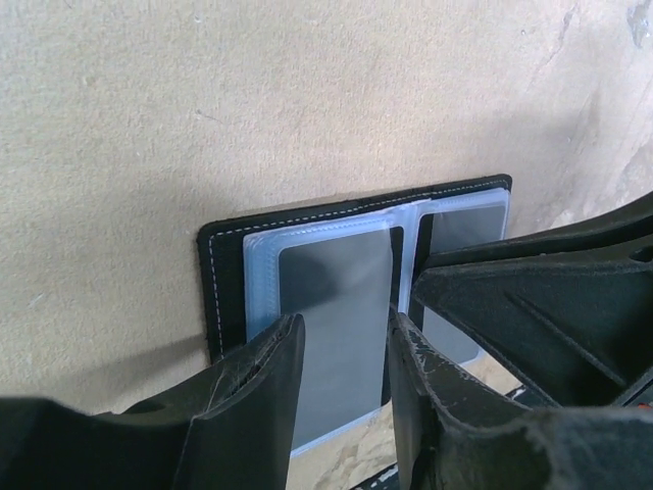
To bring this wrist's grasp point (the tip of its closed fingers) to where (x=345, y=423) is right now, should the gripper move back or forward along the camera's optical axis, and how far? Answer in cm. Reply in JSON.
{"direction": "forward", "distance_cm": 4.5}

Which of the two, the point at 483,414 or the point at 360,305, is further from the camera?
the point at 360,305

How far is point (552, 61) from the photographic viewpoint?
0.21m

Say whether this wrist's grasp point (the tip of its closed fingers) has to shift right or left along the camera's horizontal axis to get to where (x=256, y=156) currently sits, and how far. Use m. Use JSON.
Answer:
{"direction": "left", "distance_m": 0.028}

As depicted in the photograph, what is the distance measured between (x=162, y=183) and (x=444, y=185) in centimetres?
11.7

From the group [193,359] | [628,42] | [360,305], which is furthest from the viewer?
[628,42]

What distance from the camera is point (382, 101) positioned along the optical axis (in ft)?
0.52

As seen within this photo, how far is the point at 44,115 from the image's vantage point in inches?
4.19

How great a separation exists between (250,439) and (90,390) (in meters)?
0.07

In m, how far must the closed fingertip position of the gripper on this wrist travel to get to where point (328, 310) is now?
0.02

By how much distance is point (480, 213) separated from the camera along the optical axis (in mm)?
199

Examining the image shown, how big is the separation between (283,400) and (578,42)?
228 millimetres

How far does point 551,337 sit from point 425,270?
52 millimetres

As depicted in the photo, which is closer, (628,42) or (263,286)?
(263,286)

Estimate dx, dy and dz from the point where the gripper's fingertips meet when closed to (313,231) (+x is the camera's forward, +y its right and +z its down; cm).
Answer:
(0.4, -1.1, -3.1)

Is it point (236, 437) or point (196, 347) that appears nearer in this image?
point (236, 437)

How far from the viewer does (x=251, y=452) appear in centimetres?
8.4

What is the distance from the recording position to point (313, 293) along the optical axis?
160 millimetres

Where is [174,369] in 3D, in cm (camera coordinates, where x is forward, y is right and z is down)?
(14.5, -4.8, 4.0)

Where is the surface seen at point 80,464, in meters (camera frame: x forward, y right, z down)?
(0.040, -0.022, 0.019)

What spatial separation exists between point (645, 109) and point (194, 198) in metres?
0.31

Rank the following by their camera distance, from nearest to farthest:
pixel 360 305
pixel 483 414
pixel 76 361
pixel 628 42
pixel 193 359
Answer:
pixel 483 414 < pixel 76 361 < pixel 193 359 < pixel 360 305 < pixel 628 42

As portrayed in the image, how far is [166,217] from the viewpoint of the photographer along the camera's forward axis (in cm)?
12.9

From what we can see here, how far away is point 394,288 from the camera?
182mm

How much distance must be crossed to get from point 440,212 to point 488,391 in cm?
11.4

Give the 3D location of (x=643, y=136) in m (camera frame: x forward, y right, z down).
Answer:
(0.296, 0.230, -0.079)

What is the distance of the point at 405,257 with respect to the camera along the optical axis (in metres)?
0.18
